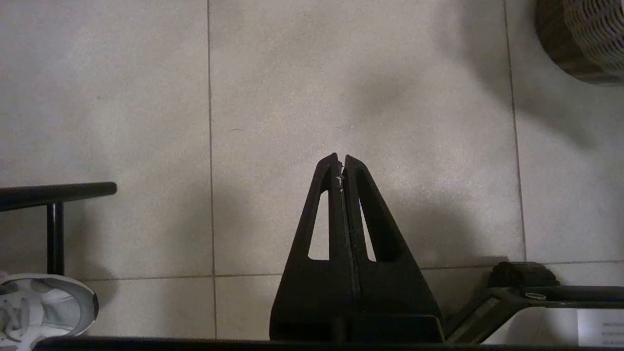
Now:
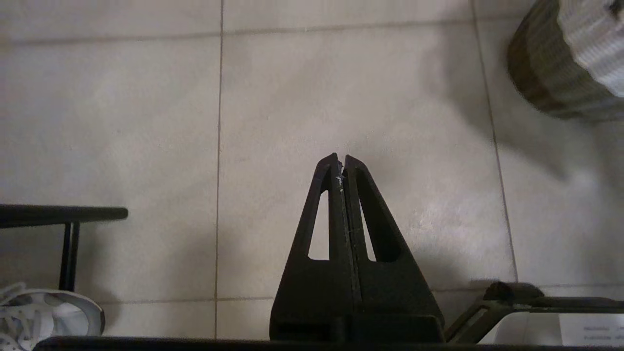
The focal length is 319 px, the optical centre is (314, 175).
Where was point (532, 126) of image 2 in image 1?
[556, 91]
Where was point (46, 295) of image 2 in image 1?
[32, 281]
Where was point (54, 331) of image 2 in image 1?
[45, 319]
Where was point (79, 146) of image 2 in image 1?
[57, 115]
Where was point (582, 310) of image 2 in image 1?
[602, 305]
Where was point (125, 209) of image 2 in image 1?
[112, 184]
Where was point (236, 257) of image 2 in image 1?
[233, 233]
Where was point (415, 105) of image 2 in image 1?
[427, 67]
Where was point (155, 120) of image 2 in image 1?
[138, 84]
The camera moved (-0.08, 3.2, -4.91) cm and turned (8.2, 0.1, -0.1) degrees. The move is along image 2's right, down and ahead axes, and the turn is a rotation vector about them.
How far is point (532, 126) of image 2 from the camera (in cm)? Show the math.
In image 1: (556, 91)
Lens distortion: small
Corrected for the turn = (556, 91) rotated by (-8.2, -0.1, 0.1) degrees = (549, 139)
Disparity in x = 549 - 532 = 17 px
Pixels from centre = 549 - 314 = 235 px
Depth = (focal length · move right - pixels from centre · move ahead) / disparity = (319 · (-0.08) - 235 · (-4.91)) / 17 = (-25.52 - (-1153.85)) / 17 = 1128.33 / 17 = 66.4 cm
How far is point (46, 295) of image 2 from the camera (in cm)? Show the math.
In image 1: (32, 281)
Lens distortion: too large to triangulate
Depth by eye ≈ 46.3 cm
